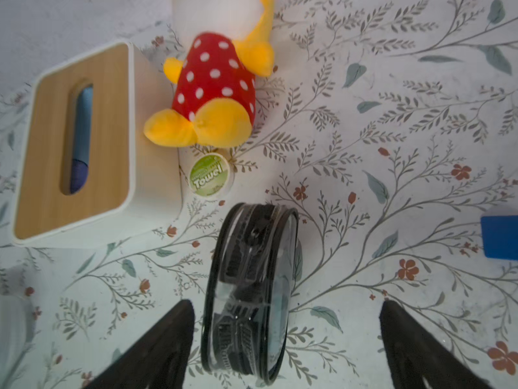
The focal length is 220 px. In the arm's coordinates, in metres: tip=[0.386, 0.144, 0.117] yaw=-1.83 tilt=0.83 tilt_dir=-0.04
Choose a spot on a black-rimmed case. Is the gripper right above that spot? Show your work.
Black-rimmed case: at (252, 290)
Going straight down, the gripper lands at: (315, 295)
Gap right in the picture ≈ -0.023 m
Gap up in the picture ≈ 0.008 m
Picture right, in the arm's axes = (cos(yaw), sin(yaw)) = (cos(-1.83), sin(-1.83)) = (-0.256, -0.967)
Picture up, in the arm's axes = (-sin(yaw), cos(yaw)) = (0.967, -0.256)
Move = gap right × picture right + gap up × picture up = -0.023 × (-0.256, -0.967) + 0.008 × (0.967, -0.256) = (0.014, 0.020) m
New position = tip + move = (0.386, 0.144) + (0.014, 0.020) = (0.400, 0.164) m
Length of the move = √(0.014² + 0.020²) = 0.024 m
Lined up (within 0.02 m)? 0.024 ≥ 0.02, so no
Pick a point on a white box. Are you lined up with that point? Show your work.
White box: at (73, 144)
Going straight down, the gripper lands at: (315, 295)
Gap right in the picture ≈ -0.219 m
Gap up in the picture ≈ 0.124 m
Picture right, in the arm's axes = (cos(yaw), sin(yaw)) = (cos(-1.83), sin(-1.83)) = (-0.256, -0.967)
Picture up, in the arm's axes = (-sin(yaw), cos(yaw)) = (0.967, -0.256)
Move = gap right × picture right + gap up × picture up = -0.219 × (-0.256, -0.967) + 0.124 × (0.967, -0.256) = (0.176, 0.180) m
New position = tip + move = (0.386, 0.144) + (0.176, 0.180) = (0.562, 0.324) m
Length of the move = √(0.176² + 0.180²) = 0.252 m
Lined up (within 0.02 m)? 0.252 ≥ 0.02, so no
